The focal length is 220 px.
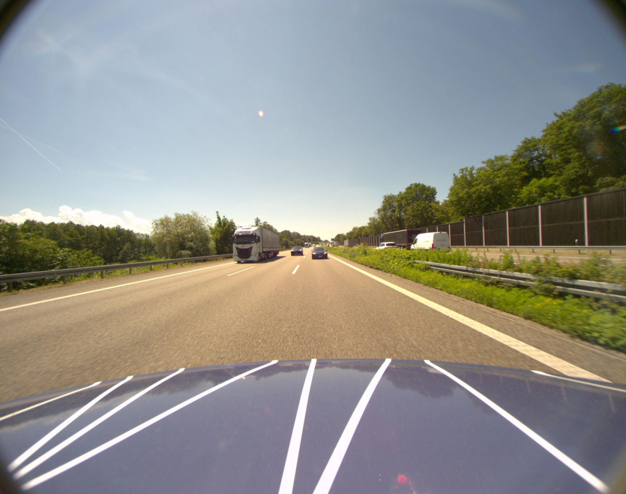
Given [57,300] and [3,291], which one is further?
[3,291]

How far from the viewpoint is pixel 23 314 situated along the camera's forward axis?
20.2 feet

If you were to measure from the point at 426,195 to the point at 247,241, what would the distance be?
248ft

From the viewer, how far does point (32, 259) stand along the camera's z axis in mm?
11650

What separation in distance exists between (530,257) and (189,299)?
85.0ft

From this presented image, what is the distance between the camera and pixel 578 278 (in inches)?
174

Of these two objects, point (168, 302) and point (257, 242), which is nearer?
point (168, 302)

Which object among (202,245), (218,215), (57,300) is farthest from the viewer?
(218,215)

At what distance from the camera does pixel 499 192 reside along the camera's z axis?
3051 centimetres

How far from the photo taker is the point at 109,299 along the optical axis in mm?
7821

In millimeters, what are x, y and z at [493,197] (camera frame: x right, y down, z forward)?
(25858, -7496, 31792)

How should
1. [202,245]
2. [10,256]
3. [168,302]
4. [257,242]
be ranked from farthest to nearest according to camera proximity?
[202,245], [257,242], [10,256], [168,302]

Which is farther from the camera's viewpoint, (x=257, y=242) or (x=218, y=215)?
(x=218, y=215)

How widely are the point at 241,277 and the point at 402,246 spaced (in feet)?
58.2

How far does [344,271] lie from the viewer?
13973 millimetres

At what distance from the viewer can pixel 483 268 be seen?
6732 mm

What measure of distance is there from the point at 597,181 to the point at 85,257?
52969mm

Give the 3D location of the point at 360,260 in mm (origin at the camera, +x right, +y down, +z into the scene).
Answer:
(3852, 947, 18219)

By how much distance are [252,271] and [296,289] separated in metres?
8.05

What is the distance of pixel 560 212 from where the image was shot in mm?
22476

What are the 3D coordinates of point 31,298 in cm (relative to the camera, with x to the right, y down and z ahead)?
(-1076, 186, 835)

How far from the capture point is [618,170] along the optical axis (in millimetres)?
28090

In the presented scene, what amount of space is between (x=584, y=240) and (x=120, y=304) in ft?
113
